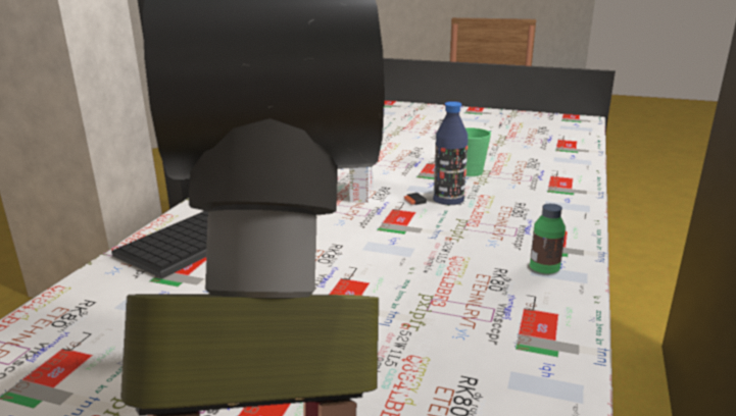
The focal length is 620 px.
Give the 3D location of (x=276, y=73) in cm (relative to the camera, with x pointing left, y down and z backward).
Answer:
(4.2, -6.2, -28.8)

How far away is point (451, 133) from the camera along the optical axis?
1165mm

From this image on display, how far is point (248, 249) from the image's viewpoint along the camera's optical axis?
0.978ft

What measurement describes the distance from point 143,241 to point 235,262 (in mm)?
816

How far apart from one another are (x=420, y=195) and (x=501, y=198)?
0.544 feet

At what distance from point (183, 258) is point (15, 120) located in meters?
1.37

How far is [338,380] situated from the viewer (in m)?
0.32

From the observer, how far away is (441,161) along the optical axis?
3.905 feet

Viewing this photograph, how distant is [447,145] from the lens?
3.843 ft

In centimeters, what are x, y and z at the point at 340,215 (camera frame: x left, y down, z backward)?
(5.2, 1.5, -118.0)

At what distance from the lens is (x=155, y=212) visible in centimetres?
232.6

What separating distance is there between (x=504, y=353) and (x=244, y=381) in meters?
0.56

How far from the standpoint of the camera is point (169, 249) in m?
1.02

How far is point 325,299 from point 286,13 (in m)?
0.14

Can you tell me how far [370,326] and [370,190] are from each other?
36.64 inches

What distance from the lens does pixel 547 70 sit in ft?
5.89

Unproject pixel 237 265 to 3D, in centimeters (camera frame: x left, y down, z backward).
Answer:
(6.3, 2.8, -29.8)

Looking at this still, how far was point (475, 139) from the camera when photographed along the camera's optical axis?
131.6cm

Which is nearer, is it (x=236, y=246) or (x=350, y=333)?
(x=236, y=246)
